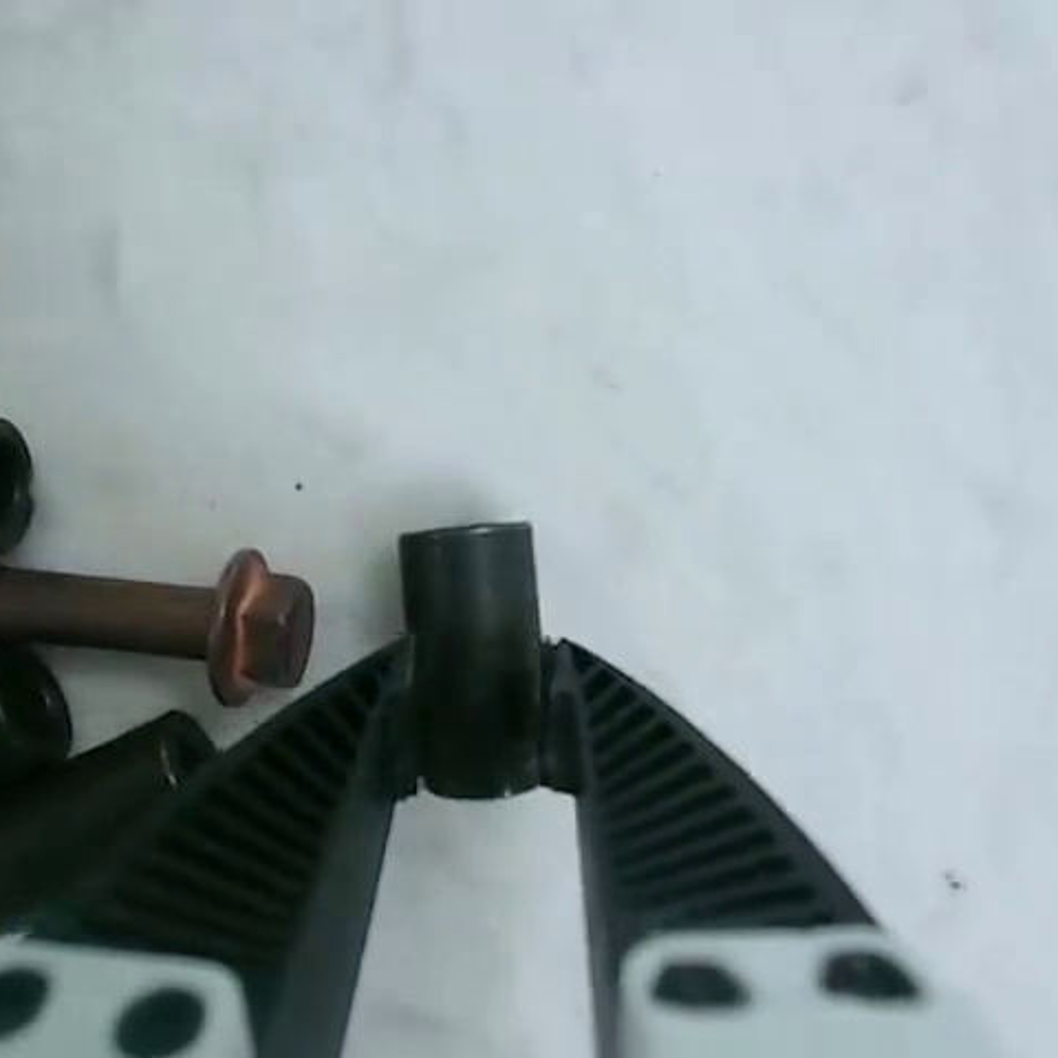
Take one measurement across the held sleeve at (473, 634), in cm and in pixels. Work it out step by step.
Physical size ≈ 3.4 cm
Endpoints: (465, 528), (487, 798)
Size in pixels = sqrt((487 - 465)^2 + (798 - 528)^2) = 271 px
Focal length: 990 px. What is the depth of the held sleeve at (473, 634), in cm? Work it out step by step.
Distance = focal length * physical size / size in pixels = 990 * 3.4 / 271 = 12.4 cm
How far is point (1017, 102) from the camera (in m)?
0.14
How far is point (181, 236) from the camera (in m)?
0.14
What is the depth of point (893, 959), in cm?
7.7
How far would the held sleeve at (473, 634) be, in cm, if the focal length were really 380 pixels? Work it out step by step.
Distance = focal length * physical size / size in pixels = 380 * 3.4 / 271 = 4.8 cm
